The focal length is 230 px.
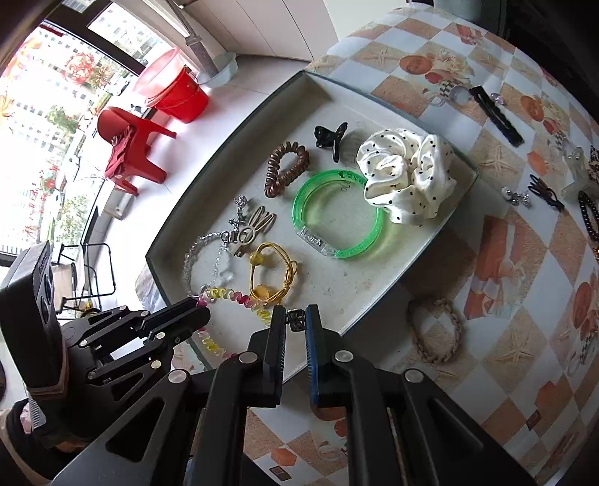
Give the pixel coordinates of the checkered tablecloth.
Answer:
(524, 262)

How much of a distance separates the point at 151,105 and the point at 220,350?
4.747 feet

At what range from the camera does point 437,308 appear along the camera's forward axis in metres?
0.161

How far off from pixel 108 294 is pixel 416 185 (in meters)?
1.911

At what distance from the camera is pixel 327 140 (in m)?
0.193

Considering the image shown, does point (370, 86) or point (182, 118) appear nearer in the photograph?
point (370, 86)

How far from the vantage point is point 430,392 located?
0.178 ft

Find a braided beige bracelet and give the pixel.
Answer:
[436,329]

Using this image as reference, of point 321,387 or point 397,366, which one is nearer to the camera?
point 321,387

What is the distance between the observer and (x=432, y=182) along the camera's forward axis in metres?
0.126

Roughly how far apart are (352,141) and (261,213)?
0.115 m

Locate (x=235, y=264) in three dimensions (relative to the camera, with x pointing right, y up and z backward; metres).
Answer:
(-0.058, -0.009, -0.227)

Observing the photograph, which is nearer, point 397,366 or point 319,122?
point 397,366

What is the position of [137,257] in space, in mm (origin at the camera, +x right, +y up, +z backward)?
(-965, -12, -1196)

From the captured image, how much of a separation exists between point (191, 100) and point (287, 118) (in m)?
1.285

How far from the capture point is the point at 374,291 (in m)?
0.180

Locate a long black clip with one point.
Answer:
[496,114]

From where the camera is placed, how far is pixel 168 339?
14.0 centimetres

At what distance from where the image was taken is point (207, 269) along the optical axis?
0.790ft

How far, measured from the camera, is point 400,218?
14.2 cm
